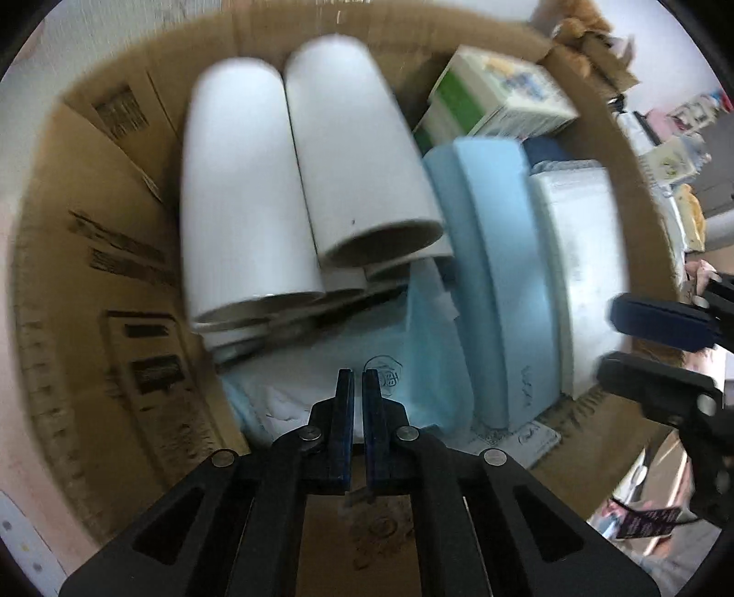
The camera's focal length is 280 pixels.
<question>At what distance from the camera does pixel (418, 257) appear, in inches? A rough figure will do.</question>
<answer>5 inches</answer>
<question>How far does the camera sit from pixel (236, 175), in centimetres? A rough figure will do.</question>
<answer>7 centimetres</answer>
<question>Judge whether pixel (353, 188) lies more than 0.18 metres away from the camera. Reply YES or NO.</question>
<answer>NO</answer>
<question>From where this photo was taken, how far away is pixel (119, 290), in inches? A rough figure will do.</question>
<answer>3 inches</answer>
